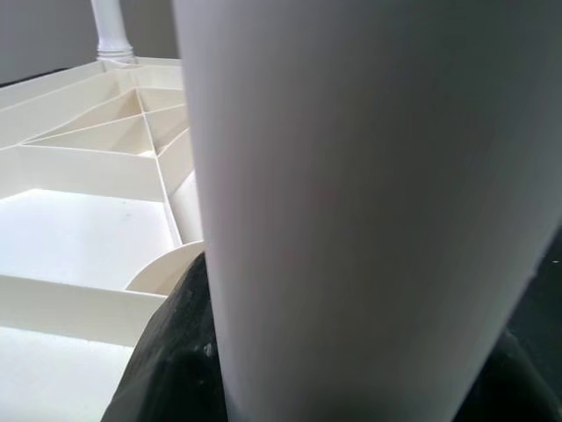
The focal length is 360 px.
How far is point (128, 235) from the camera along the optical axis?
0.191 m

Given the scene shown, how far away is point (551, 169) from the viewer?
4.5 cm

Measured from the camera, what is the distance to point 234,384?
0.204 feet

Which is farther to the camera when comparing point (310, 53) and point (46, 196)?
point (46, 196)

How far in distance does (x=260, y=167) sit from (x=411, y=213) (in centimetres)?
2.2

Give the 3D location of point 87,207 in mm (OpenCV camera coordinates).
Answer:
(-118, 0, 215)

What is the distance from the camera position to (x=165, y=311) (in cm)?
6.4

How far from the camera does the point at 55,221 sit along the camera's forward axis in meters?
0.203

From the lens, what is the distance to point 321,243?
0.171ft

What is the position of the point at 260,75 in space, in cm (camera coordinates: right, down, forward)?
(-0.2, -1.7, 4.4)

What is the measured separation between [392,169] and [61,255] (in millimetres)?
183

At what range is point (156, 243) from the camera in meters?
0.184

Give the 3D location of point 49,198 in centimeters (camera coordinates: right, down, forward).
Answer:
(-14.7, -0.6, 22.4)

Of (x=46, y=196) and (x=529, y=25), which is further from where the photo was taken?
(x=46, y=196)

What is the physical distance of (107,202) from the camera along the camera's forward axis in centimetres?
22.3

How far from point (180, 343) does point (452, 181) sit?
0.049 m

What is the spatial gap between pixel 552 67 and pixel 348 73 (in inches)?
0.88

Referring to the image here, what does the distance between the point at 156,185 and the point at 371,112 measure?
19.7 cm

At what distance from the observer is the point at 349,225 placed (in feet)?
0.165

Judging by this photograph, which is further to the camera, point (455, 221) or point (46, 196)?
point (46, 196)

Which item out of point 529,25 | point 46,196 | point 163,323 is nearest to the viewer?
point 529,25

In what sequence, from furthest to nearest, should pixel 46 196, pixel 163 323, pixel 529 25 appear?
pixel 46 196, pixel 163 323, pixel 529 25
